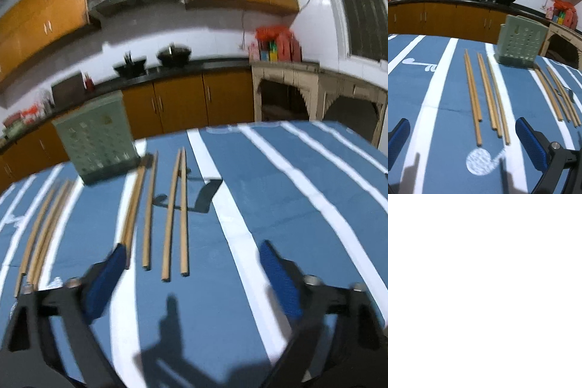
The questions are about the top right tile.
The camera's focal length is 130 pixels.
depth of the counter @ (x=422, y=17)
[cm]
115 cm
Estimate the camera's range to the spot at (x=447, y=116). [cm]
19 cm
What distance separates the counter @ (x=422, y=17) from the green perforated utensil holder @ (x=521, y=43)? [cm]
140 cm
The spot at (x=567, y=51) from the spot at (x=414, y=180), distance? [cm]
204 cm
